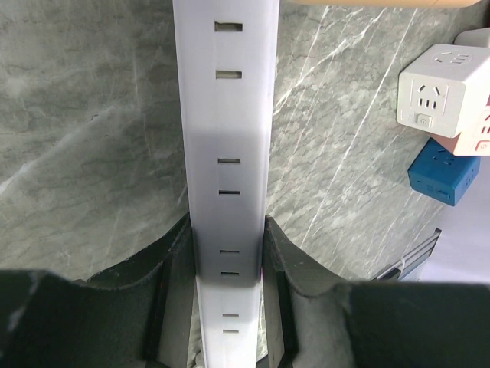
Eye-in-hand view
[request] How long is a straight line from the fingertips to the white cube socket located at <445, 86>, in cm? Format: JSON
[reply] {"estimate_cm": 23.2}
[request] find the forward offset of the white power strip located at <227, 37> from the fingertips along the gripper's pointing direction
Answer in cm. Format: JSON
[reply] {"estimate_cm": 1.1}
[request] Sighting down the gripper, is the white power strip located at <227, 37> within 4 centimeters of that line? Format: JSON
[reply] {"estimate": false}
